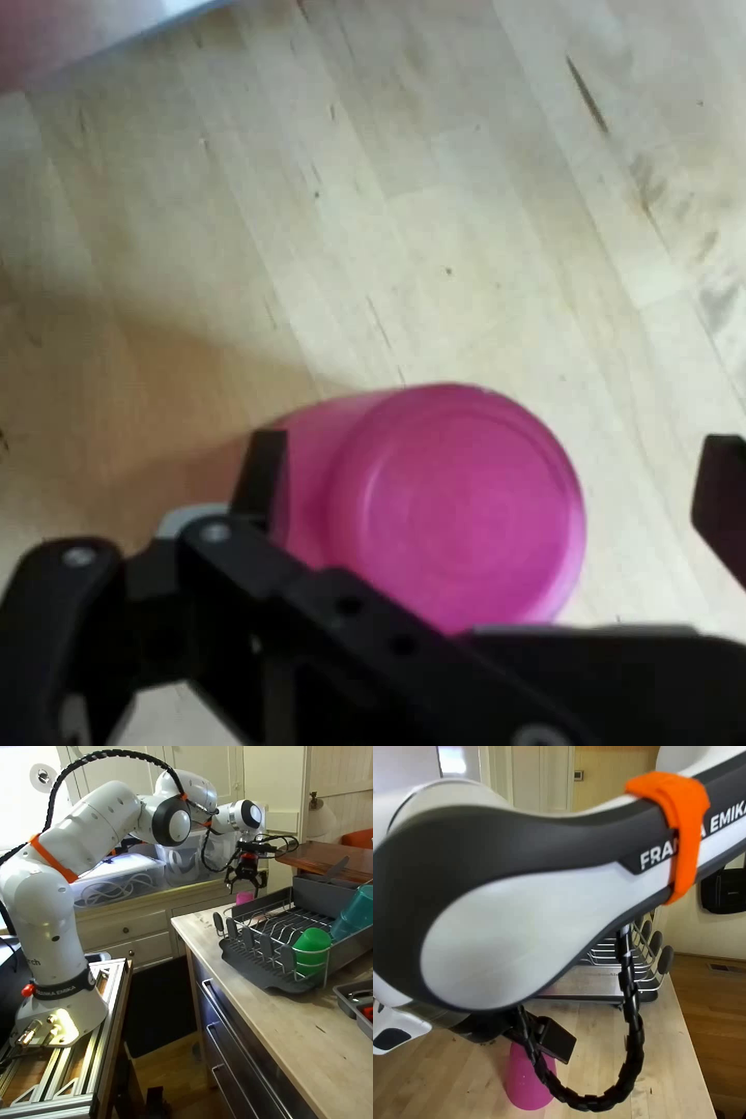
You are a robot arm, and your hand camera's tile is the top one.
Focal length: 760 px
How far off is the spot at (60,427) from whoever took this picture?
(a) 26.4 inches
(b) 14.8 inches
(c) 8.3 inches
(c)
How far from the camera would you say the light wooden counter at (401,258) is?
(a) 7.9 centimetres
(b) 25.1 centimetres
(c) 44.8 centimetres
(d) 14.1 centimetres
(b)
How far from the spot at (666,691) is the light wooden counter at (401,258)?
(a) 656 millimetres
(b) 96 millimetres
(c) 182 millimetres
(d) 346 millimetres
(c)
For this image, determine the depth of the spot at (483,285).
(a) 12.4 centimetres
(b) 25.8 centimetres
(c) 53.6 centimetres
(b)
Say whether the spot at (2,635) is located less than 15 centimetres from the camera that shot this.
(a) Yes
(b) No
(a)
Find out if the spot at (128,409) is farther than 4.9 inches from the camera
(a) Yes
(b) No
(a)
